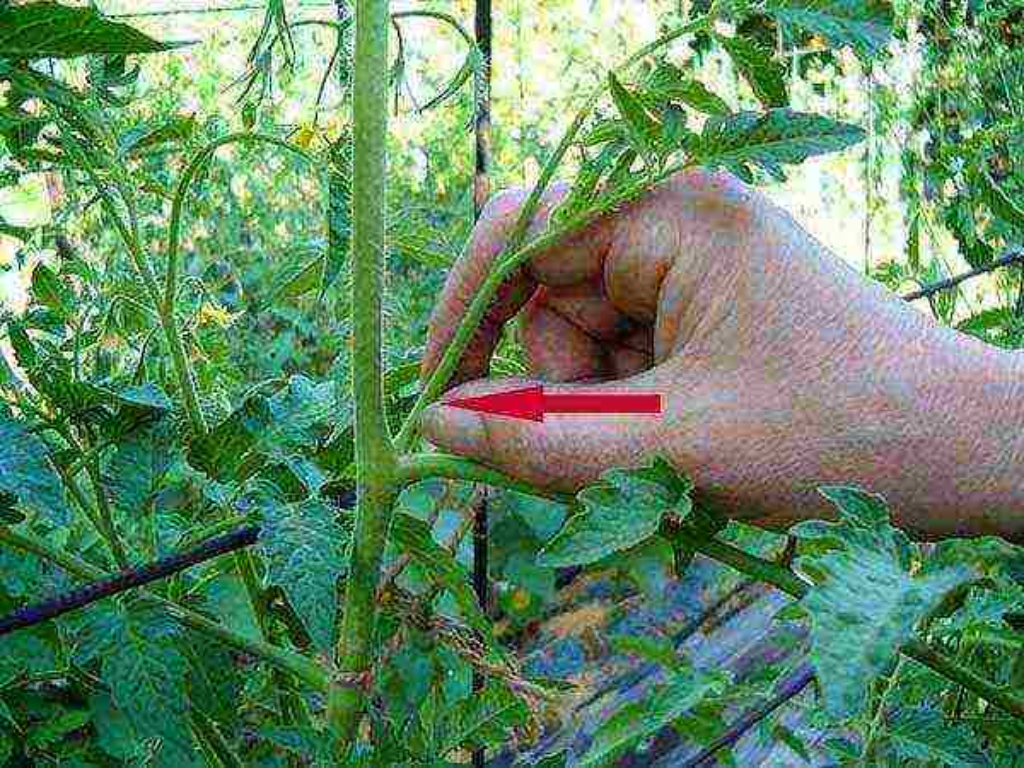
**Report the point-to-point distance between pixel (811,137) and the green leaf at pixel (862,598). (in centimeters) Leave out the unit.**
17.5

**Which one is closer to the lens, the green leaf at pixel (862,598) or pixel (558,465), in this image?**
green leaf at pixel (862,598)

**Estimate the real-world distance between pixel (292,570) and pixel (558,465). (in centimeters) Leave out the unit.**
10.8

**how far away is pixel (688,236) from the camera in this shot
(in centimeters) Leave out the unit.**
71.7

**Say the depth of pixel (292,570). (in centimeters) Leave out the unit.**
64.2

